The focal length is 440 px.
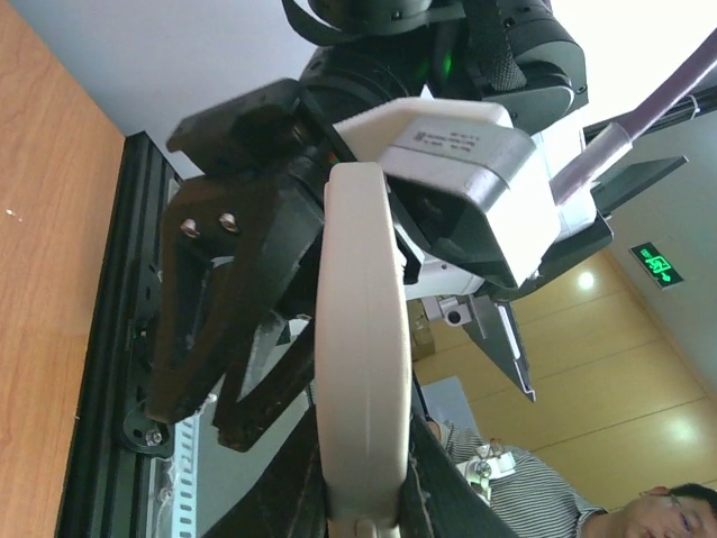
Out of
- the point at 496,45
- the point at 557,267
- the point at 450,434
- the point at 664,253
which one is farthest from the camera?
the point at 664,253

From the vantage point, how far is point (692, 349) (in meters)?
3.121

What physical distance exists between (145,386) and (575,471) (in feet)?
11.096

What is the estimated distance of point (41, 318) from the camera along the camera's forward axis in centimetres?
32.0

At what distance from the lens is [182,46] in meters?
0.519

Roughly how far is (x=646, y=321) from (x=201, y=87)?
3.832 m

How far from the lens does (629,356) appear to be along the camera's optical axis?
332.7 cm

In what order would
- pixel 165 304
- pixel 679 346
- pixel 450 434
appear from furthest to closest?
pixel 679 346 > pixel 450 434 > pixel 165 304

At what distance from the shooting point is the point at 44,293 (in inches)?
13.07

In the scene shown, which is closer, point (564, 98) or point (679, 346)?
point (564, 98)

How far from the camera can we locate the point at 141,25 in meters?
0.490

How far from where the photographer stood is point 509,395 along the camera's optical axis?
336.8cm

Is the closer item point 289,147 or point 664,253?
point 289,147

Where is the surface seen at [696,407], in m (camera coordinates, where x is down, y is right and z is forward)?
(0.973, 2.377, 3.078)

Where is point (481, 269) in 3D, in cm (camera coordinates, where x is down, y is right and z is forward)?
(0.0, 3.9, 14.0)

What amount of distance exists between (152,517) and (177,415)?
1.003ft

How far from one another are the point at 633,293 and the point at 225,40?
12.847 ft

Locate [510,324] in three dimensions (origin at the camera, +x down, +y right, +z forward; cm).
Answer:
(7.8, 21.7, 62.6)

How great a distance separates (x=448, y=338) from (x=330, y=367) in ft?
12.220

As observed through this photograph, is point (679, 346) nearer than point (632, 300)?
Yes

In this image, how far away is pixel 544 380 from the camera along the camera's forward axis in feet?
11.115

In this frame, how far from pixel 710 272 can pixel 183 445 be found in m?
3.197

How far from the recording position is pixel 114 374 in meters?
0.368
